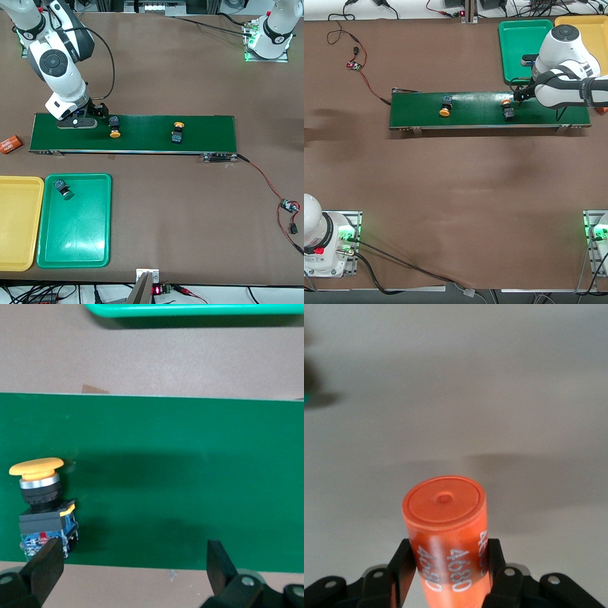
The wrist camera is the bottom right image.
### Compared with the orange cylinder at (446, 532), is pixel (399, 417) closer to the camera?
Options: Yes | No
No

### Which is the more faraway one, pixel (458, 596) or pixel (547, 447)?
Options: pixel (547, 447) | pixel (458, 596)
pixel (547, 447)

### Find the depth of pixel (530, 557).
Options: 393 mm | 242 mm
242 mm

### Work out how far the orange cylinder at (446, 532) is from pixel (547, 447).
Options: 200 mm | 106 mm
106 mm

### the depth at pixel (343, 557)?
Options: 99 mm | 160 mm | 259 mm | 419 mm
259 mm

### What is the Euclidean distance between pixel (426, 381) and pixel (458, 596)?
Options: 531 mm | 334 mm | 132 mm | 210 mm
132 mm

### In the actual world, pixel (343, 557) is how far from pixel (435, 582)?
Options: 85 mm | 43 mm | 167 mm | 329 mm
167 mm

